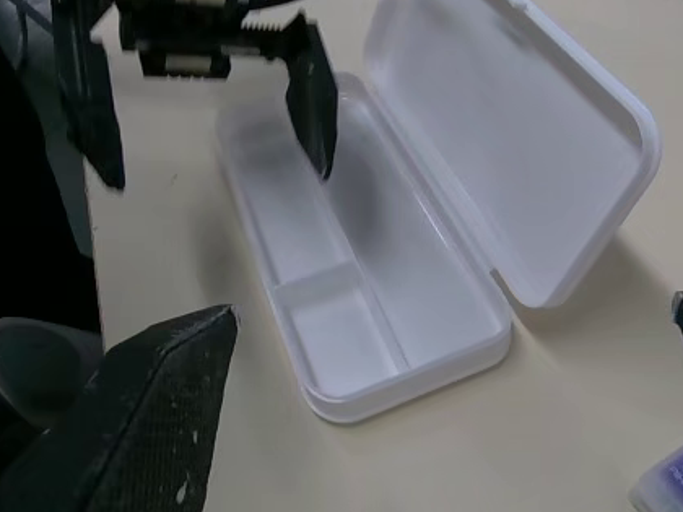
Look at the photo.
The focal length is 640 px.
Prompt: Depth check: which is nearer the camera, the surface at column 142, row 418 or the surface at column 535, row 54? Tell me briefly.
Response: The surface at column 142, row 418 sits closer.

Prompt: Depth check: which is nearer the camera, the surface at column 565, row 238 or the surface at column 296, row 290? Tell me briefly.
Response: The surface at column 565, row 238 sits closer.

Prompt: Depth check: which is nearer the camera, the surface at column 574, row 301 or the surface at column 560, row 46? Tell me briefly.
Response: The surface at column 560, row 46 sits closer.

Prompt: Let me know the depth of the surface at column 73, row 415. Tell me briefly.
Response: 69 mm from the camera.

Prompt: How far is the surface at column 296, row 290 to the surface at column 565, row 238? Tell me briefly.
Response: Estimated: 116 mm.

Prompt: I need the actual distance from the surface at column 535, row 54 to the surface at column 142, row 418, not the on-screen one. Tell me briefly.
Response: That's roughly 229 mm.

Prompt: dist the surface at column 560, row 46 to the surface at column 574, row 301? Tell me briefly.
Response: Somewhere around 106 mm.

